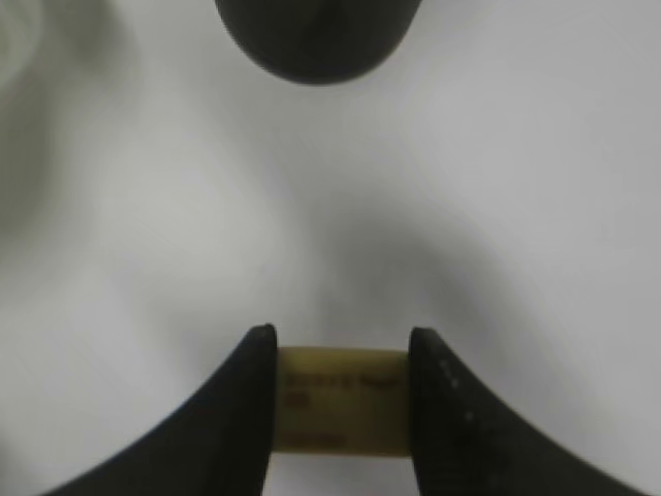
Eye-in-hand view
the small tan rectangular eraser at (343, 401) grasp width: 2.8 cm.
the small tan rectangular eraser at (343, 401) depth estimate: 10.9 cm.
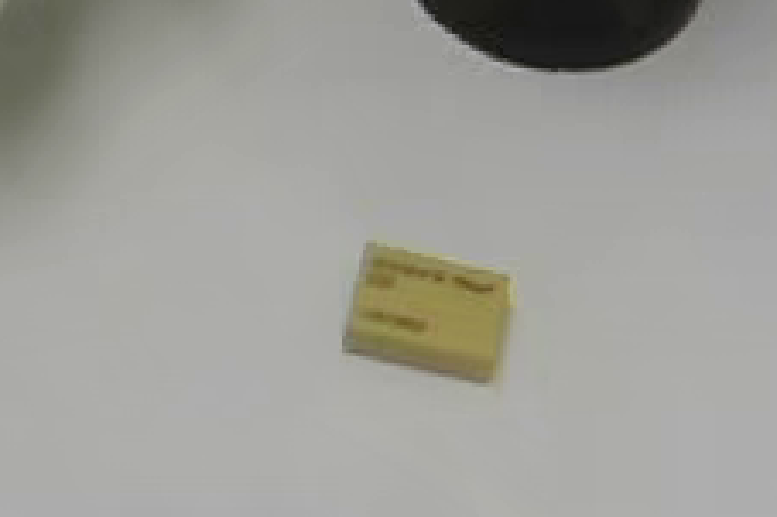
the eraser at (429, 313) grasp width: 3.2 cm.
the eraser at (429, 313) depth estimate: 34.3 cm.
